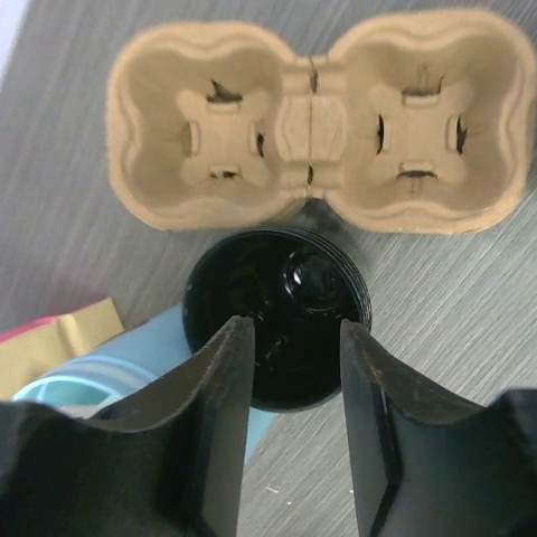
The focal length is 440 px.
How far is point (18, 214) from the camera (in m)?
0.369
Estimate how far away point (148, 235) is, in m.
0.338
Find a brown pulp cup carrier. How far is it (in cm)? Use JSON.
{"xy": [405, 128], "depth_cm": 25.1}
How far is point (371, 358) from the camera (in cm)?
10.3
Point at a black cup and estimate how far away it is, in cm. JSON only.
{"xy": [285, 279], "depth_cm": 27.3}
